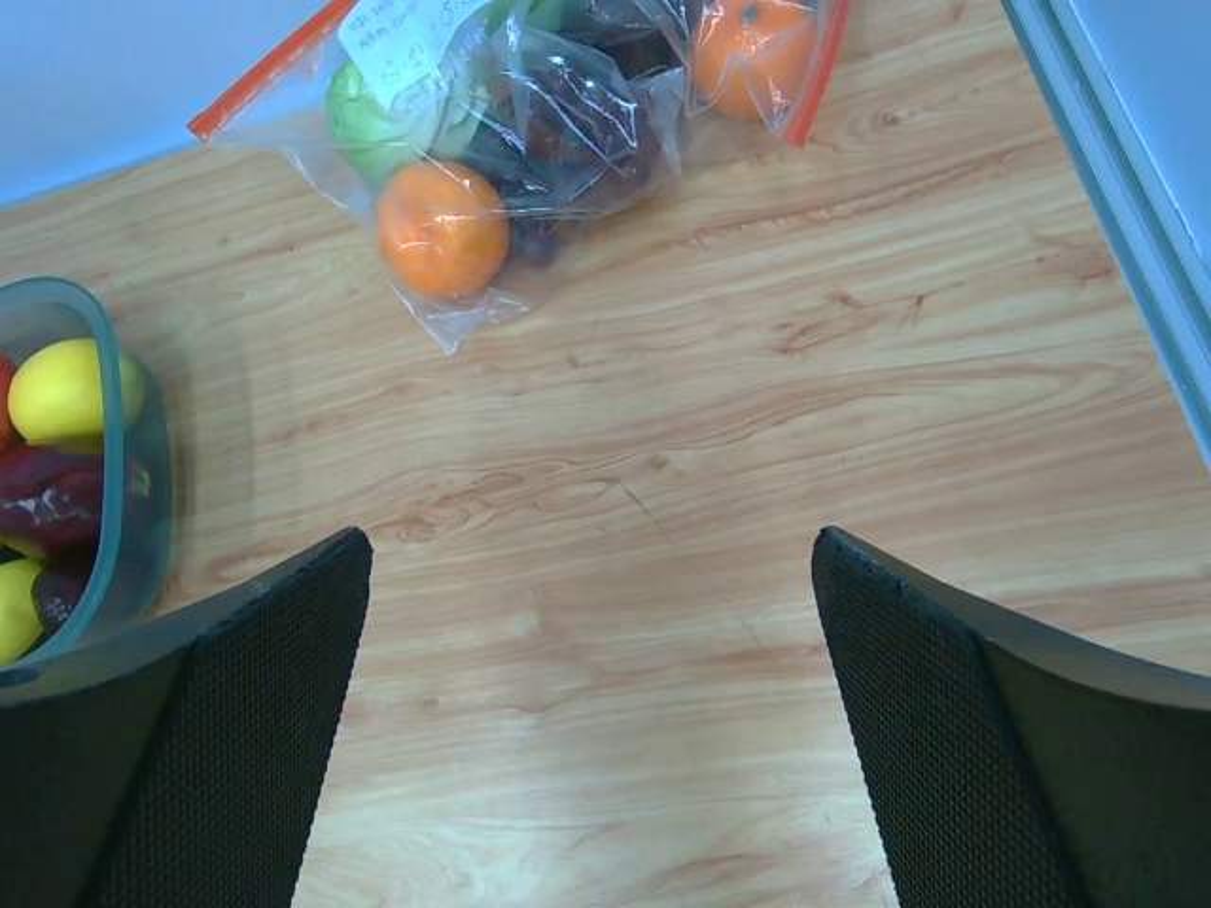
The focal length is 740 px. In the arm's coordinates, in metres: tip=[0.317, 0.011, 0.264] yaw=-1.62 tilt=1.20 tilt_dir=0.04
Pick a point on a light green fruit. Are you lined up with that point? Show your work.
Light green fruit: at (57, 401)
Where the gripper would land, going straight down: (704, 642)
Error right in the image ≈ -0.383 m
Error up in the image ≈ 0.143 m
Image right, in the arm's axes = (cos(yaw), sin(yaw)) = (cos(-1.62), sin(-1.62)) = (-0.049, -0.999)
Image up, in the arm's axes = (-sin(yaw), cos(yaw)) = (0.999, -0.049)
Move = error right * image right + error up * image up = -0.383 * (-0.049, -0.999) + 0.143 * (0.999, -0.049) = (0.162, 0.376) m
Goal = tip + move = (0.317, 0.011) + (0.162, 0.376) = (0.479, 0.387) m
Length of the move = sqrt(0.162^2 + 0.376^2) = 0.409 m
Lined up (within 0.02 m)? 0.409 >= 0.02, so no
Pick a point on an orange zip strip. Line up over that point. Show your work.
Orange zip strip: at (216, 118)
Where the gripper would land, going straight down: (704, 642)
Error right in the image ≈ -0.276 m
Error up in the image ≈ 0.310 m
Image right, in the arm's axes = (cos(yaw), sin(yaw)) = (cos(-1.62), sin(-1.62)) = (-0.049, -0.999)
Image up, in the arm's axes = (-sin(yaw), cos(yaw)) = (0.999, -0.049)
Move = error right * image right + error up * image up = -0.276 * (-0.049, -0.999) + 0.310 * (0.999, -0.049) = (0.323, 0.261) m
Goal = tip + move = (0.317, 0.011) + (0.323, 0.261) = (0.640, 0.272) m
Length of the move = sqrt(0.323^2 + 0.261^2) = 0.415 m
Lined up already (within 0.02 m)? 0.415 >= 0.02, so no
